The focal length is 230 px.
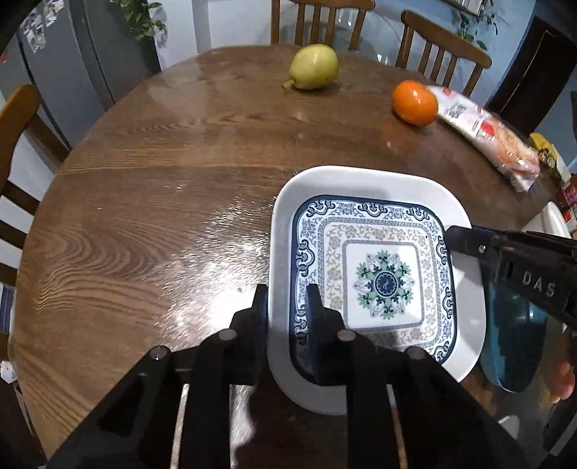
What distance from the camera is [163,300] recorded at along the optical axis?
0.131 m

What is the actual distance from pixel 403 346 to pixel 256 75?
34.0 cm

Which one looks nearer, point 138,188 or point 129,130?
point 138,188

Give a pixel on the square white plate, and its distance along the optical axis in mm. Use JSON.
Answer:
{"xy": [376, 274], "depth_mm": 136}

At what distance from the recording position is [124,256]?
14.1 centimetres

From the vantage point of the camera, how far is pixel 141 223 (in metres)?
0.153

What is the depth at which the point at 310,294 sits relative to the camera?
11.0 centimetres

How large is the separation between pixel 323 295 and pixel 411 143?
201 millimetres

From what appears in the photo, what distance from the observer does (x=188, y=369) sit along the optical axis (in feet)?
0.209

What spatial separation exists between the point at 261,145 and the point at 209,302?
139 mm

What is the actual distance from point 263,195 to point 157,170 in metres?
0.103

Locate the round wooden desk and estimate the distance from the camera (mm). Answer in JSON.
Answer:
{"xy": [149, 199], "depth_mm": 163}

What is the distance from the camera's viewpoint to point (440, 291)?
0.135m

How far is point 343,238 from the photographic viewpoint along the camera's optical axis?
14.3cm

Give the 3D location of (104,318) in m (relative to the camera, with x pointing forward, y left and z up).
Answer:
(0.119, 0.135, -0.061)

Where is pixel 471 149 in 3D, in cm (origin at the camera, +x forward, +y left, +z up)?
(23.8, -26.8, 12.5)

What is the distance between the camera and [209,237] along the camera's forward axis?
0.153 meters

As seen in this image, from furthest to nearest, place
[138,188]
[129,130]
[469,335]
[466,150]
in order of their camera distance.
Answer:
[466,150]
[129,130]
[138,188]
[469,335]
